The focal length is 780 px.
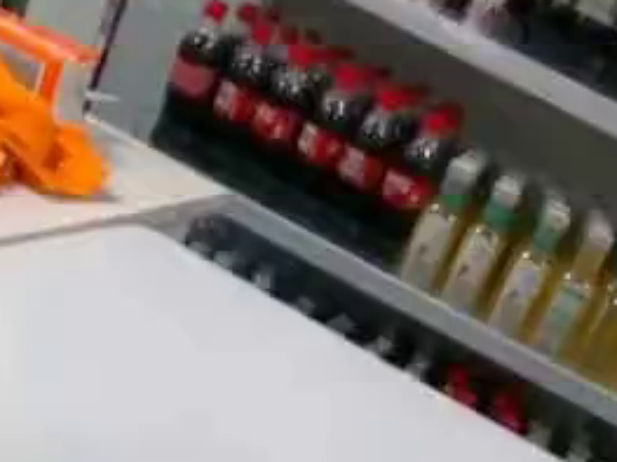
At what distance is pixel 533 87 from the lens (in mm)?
1048

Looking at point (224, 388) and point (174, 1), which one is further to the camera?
point (174, 1)

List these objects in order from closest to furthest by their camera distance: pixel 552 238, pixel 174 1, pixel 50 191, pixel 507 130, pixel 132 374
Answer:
pixel 132 374, pixel 50 191, pixel 552 238, pixel 507 130, pixel 174 1

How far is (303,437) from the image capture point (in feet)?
1.531

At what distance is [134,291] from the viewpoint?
0.563m

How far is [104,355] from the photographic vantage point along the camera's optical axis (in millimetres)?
464

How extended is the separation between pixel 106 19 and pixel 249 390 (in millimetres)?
759

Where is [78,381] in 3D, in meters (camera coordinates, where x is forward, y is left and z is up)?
(0.429, 0.122, -0.082)

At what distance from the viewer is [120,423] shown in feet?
1.334

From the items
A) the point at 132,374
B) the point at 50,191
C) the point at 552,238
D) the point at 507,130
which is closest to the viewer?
the point at 132,374

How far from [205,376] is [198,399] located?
0.093ft

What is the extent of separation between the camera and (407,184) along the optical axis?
1120mm

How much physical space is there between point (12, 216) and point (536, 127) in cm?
96.7

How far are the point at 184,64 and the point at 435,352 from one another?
0.605m

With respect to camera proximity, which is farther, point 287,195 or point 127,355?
point 287,195

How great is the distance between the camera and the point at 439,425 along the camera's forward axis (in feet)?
1.834

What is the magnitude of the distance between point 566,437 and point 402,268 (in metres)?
0.422

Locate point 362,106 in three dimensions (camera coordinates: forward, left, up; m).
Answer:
(1.146, -0.082, 0.179)

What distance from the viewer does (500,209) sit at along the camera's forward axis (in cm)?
109.5

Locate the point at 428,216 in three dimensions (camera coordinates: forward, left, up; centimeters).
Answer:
(111.6, -17.5, 2.0)

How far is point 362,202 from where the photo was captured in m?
1.150

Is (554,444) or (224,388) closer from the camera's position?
(224,388)

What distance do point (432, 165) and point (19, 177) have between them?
604 millimetres
